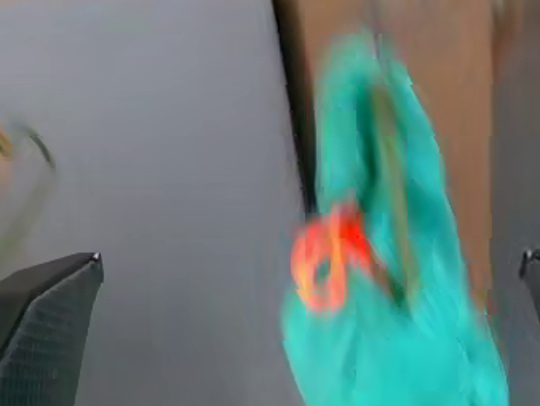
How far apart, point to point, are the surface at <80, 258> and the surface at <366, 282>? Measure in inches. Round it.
5 inches
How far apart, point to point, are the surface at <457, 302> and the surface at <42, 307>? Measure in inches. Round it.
6 inches
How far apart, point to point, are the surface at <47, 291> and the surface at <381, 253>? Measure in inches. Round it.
5 inches
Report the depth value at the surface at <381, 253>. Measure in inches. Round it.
8 inches
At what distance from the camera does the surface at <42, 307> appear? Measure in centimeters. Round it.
8 centimeters
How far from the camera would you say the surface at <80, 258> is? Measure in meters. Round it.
0.10 meters
